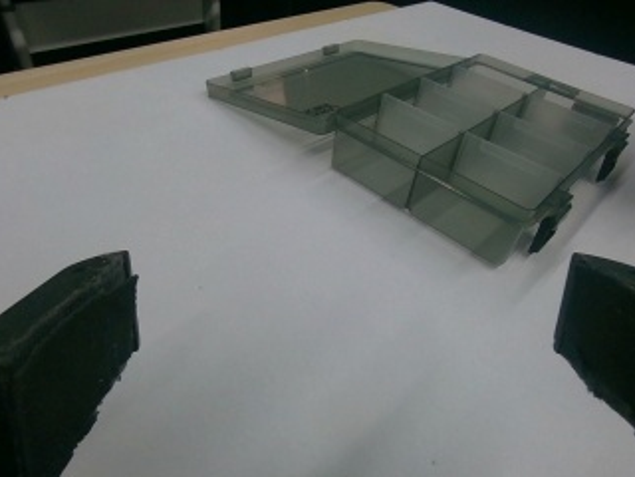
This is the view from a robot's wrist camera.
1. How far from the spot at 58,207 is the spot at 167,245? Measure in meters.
0.070 m
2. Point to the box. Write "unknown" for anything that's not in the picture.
471,150
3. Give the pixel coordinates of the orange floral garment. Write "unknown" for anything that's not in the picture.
unknown
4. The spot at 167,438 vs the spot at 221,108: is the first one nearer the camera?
yes
